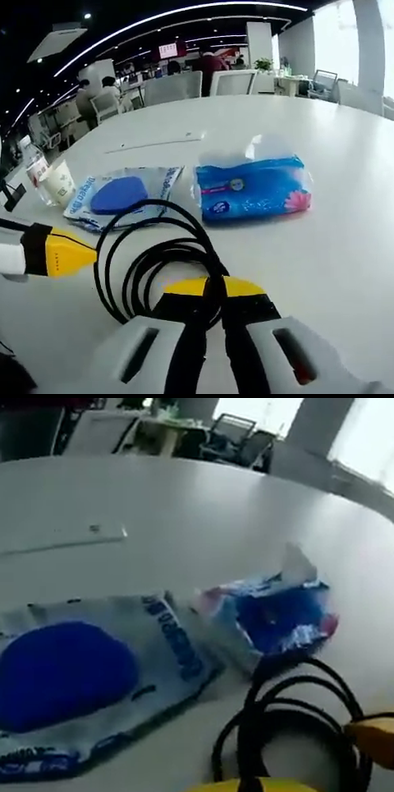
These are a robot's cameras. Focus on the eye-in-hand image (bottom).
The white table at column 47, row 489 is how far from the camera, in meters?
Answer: 0.460 meters.
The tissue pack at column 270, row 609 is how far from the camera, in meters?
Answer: 0.249 meters.
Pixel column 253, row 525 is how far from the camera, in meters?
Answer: 0.428 meters.
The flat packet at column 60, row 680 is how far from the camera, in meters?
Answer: 0.177 meters.
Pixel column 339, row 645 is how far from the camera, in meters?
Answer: 0.270 meters.
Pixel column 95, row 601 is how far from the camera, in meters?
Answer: 0.242 meters.
